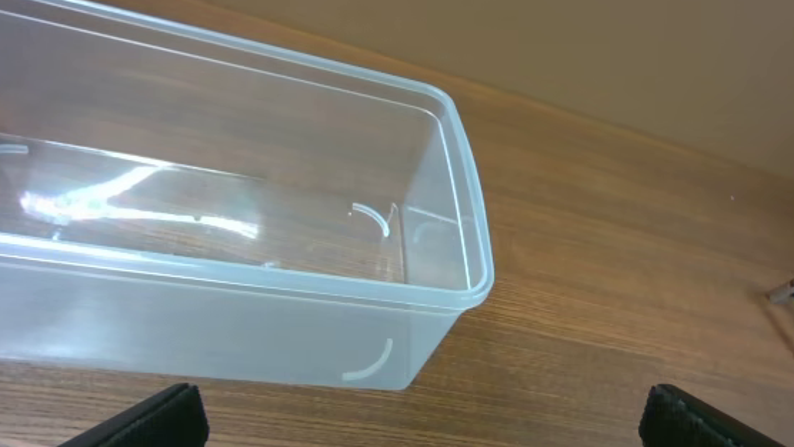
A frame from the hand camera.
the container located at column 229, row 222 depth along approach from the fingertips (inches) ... 8.3
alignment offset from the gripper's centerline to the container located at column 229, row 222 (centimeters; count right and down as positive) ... (-13.3, 5.1)
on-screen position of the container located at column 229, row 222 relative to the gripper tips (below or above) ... above
